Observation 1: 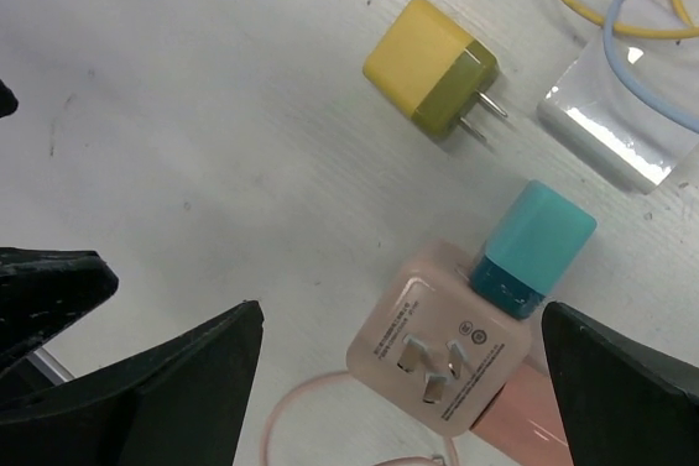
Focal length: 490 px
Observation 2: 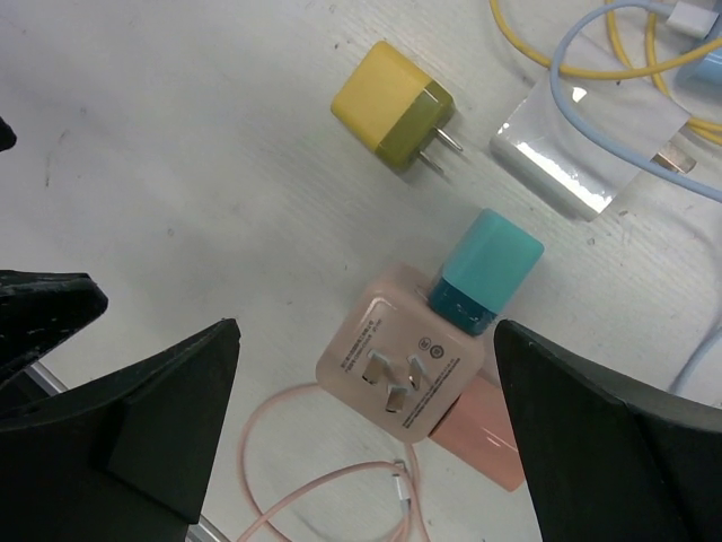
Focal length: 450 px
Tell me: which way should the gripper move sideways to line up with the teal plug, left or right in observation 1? Right
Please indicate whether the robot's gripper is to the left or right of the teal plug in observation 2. Left
